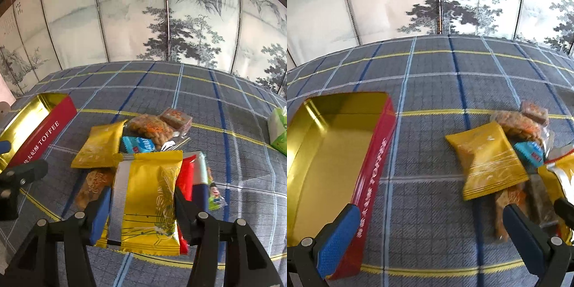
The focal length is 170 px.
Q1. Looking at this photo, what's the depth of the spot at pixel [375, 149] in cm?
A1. Around 18.5 centimetres.

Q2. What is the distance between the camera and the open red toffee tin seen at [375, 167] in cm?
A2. Around 18.5 centimetres.

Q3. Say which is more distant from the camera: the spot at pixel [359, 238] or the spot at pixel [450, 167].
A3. The spot at pixel [450, 167].

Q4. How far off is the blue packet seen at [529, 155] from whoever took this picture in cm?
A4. Around 17.8 centimetres.

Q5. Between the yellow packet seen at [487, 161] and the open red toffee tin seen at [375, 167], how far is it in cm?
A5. Around 12.6 centimetres.

